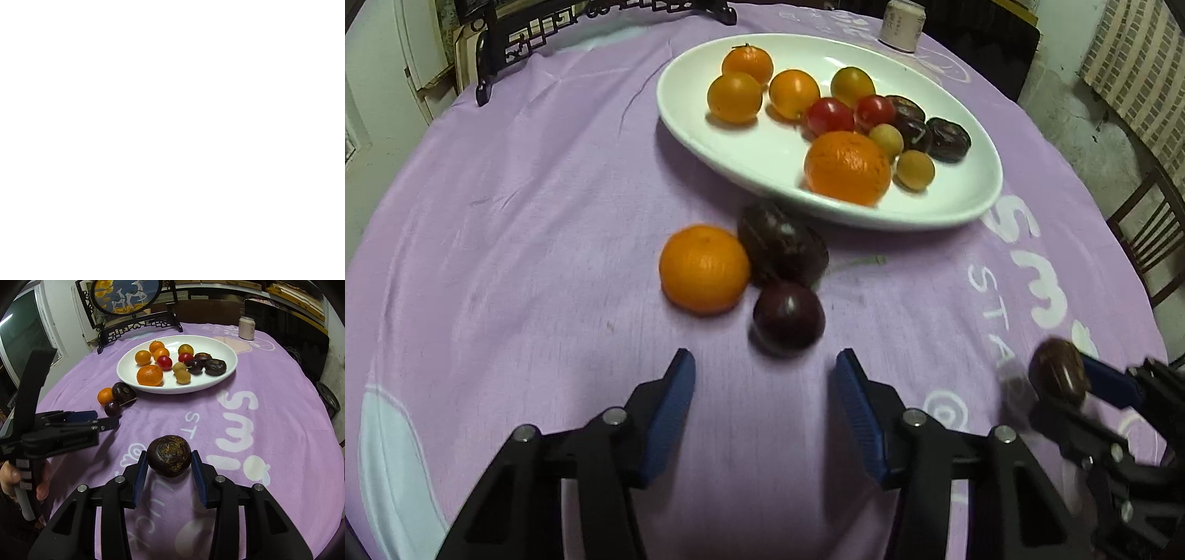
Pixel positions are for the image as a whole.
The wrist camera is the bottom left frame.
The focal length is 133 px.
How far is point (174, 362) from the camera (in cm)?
27.9
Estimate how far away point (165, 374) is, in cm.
25.0
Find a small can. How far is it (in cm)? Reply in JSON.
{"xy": [246, 330], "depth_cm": 34.1}
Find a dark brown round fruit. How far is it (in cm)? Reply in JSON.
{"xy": [169, 455], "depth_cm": 10.7}
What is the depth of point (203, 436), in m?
0.164
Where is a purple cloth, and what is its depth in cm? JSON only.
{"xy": [269, 400], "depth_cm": 17.9}
